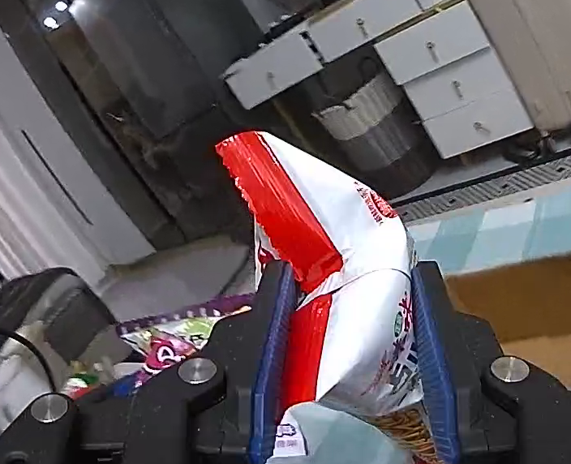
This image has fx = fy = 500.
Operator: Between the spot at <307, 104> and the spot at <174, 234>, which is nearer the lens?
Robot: spot at <307, 104>
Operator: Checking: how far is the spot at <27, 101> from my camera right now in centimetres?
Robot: 292
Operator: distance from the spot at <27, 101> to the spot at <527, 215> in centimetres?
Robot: 318
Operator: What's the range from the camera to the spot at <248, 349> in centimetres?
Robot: 9
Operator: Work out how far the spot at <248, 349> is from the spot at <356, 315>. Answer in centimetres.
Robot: 3
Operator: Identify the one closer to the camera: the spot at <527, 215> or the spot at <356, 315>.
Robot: spot at <356, 315>
